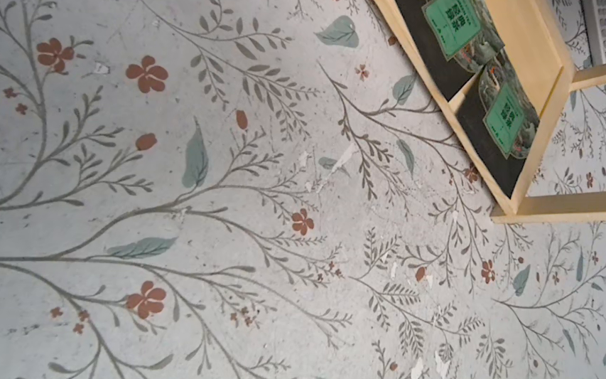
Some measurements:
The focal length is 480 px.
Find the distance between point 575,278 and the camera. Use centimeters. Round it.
44 cm
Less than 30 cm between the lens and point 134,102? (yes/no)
yes
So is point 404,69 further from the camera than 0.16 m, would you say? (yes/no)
yes
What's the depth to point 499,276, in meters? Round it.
0.38 m
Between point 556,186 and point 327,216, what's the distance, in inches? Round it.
11 in
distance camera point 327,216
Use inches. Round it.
11 in
